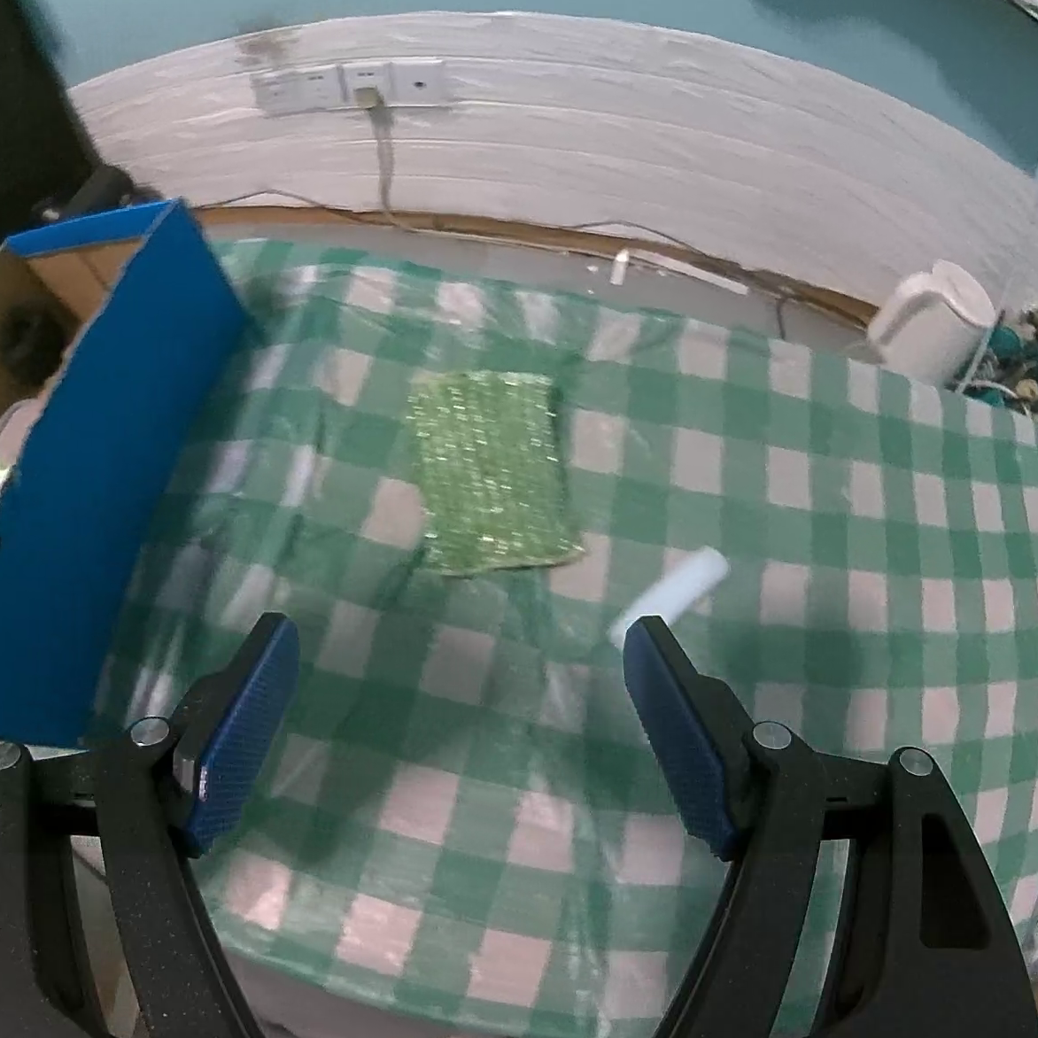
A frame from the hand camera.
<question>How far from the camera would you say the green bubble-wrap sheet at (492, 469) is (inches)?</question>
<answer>Approximately 10.7in.</answer>
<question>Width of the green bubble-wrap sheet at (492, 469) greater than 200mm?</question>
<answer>No.</answer>
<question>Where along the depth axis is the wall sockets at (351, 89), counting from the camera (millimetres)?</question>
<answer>Approximately 674mm.</answer>
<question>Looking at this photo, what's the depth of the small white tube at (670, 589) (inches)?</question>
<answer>Approximately 10.1in.</answer>
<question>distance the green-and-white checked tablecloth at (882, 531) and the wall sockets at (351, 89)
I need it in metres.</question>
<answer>Approximately 0.875m.</answer>
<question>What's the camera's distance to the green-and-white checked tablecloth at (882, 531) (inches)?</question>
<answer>Approximately 10.1in.</answer>
